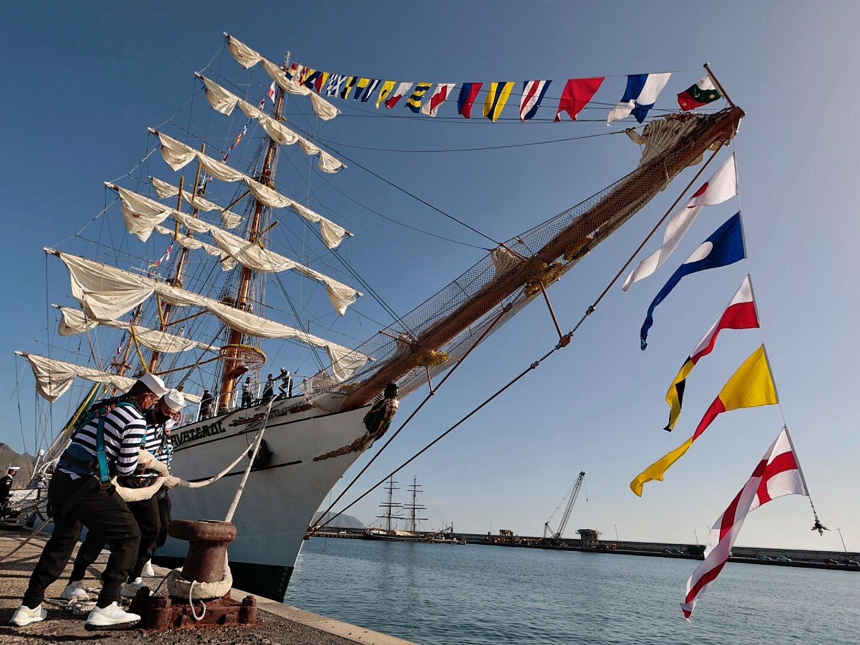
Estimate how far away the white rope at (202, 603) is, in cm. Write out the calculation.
Edge pixels: (193, 581), (200, 620)
Actual size ~ 31.2 cm
Apparent size = sqrt((200 - 193)**2 + (620 - 581)**2) = 40 px
Focal length ~ 490 px
Distance = focal length * actual size / apparent size = 490 * 31.2 / 40 = 382.2 cm
